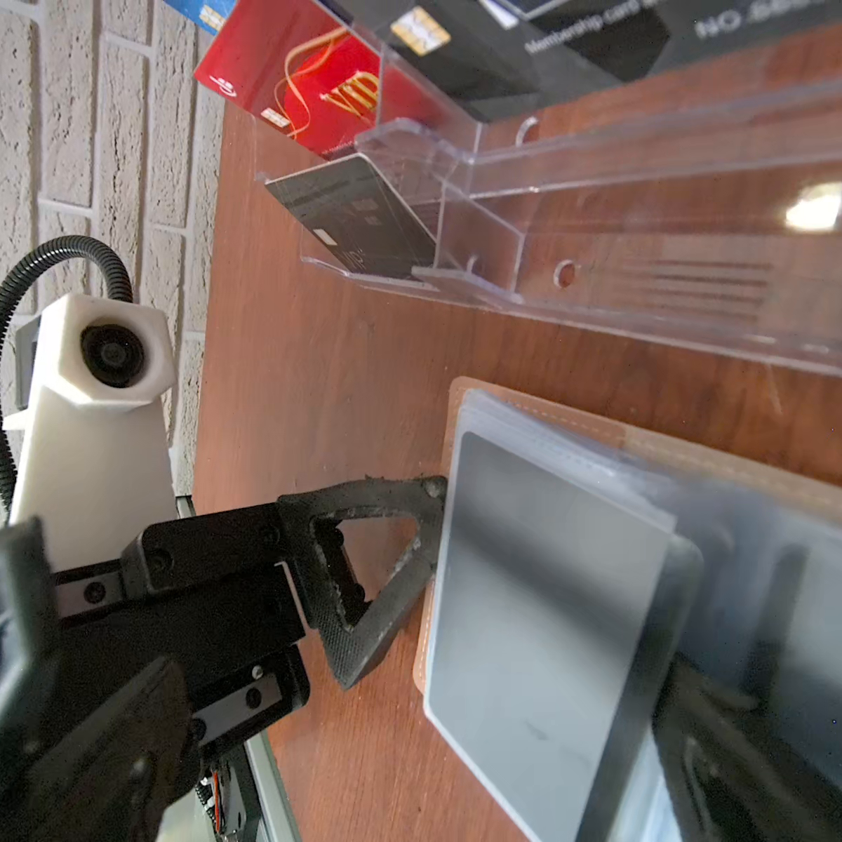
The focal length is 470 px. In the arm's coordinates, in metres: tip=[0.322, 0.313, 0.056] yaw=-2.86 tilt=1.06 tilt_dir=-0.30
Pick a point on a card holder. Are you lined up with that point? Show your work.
Card holder: at (754, 471)
Spot straight below the gripper: (536, 632)
Offset right in the image ~ 0.044 m
Offset up in the image ~ 0.039 m
Image right, in the arm's axes = (cos(yaw), sin(yaw)) = (cos(-2.86), sin(-2.86)) = (-0.961, -0.278)
Image up, in the arm's axes = (-sin(yaw), cos(yaw)) = (0.278, -0.961)
Move = offset right * image right + offset up * image up = 0.044 * (-0.961, -0.278) + 0.039 * (0.278, -0.961) = (-0.031, -0.050) m
Goal = tip + move = (0.322, 0.313) + (-0.031, -0.050) = (0.291, 0.263) m
Distance to move = sqrt((-0.031)**2 + (-0.050)**2) = 0.059 m
Lined up (within 0.02 m)? 0.059 >= 0.02, so no
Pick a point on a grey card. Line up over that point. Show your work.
Grey card: at (535, 597)
Spot straight below the gripper: (536, 632)
Offset right in the image ~ 0.000 m
Offset up in the image ~ 0.008 m
Image right, in the arm's axes = (cos(yaw), sin(yaw)) = (cos(-2.86), sin(-2.86)) = (-0.961, -0.278)
Image up, in the arm's axes = (-sin(yaw), cos(yaw)) = (0.278, -0.961)
Move = offset right * image right + offset up * image up = 0.000 * (-0.961, -0.278) + 0.008 * (0.278, -0.961) = (0.002, -0.008) m
Goal = tip + move = (0.322, 0.313) + (0.002, -0.008) = (0.324, 0.305) m
Distance to move = sqrt(0.002**2 + (-0.008)**2) = 0.008 m
Lined up already (within 0.02 m)? 0.008 < 0.02, so yes
